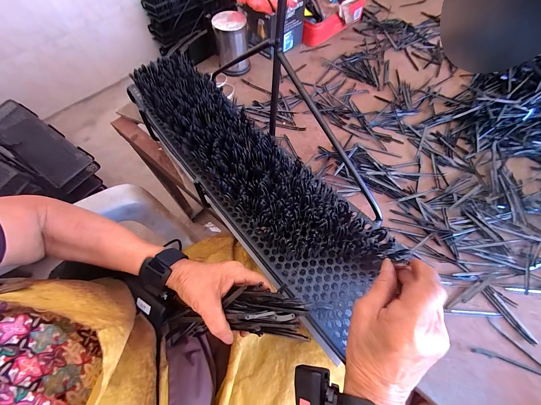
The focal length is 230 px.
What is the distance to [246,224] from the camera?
1.053ft

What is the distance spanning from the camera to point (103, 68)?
1.284m

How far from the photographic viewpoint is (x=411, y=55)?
0.644 meters

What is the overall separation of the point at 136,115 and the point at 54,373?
50.9cm

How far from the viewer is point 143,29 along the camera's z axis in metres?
1.271

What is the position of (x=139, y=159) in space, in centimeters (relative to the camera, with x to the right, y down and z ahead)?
(-70.3, -22.9, 124.5)

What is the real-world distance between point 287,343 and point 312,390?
6.66 inches

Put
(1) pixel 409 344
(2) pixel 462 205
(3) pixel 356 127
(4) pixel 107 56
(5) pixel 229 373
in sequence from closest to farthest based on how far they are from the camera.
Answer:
(1) pixel 409 344
(5) pixel 229 373
(2) pixel 462 205
(3) pixel 356 127
(4) pixel 107 56

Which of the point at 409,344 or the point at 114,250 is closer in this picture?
the point at 409,344

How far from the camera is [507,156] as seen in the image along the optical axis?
490 millimetres

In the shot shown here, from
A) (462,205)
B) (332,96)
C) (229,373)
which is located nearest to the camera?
(229,373)

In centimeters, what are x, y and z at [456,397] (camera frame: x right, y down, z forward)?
(24.1, 25.3, 30.2)

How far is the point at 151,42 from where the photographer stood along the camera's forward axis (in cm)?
133.8

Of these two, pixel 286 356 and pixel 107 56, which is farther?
pixel 107 56

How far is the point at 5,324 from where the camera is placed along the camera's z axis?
186 millimetres

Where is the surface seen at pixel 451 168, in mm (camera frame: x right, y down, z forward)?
(371, -69, 477)

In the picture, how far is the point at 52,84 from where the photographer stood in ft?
3.958

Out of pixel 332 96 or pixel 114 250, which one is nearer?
pixel 114 250

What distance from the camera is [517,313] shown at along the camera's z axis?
0.350 meters

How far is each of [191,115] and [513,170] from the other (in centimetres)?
63.5

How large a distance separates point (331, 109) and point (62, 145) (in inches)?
43.74

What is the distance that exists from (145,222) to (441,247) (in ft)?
1.692

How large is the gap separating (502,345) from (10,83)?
5.731 ft
